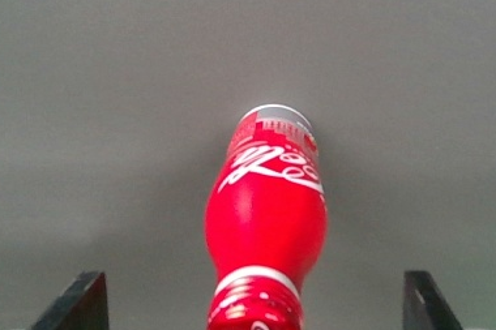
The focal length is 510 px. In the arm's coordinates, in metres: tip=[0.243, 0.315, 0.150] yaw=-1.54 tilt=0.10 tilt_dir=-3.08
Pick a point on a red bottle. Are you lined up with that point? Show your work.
Red bottle: pixel (265, 210)
Where the gripper would land: (249, 280)
Gap right in the image ≈ 0.003 m
Gap up in the image ≈ 0.005 m
Image right, in the arm's axes = (cos(yaw), sin(yaw)) = (cos(-1.54), sin(-1.54)) = (0.031, -1.000)
Image up, in the arm's axes = (-sin(yaw), cos(yaw)) = (1.000, 0.031)
Move = gap right × image right + gap up × image up = 0.003 × (0.031, -1.000) + 0.005 × (1.000, 0.031) = (0.005, -0.003) m
Target = tip + move = (0.243, 0.315) + (0.005, -0.003) = (0.248, 0.312) m
Length of the move = √(0.005² + (-0.003)²) = 0.006 m
Lined up (within 0.02 m)? 0.006 < 0.02, so yes
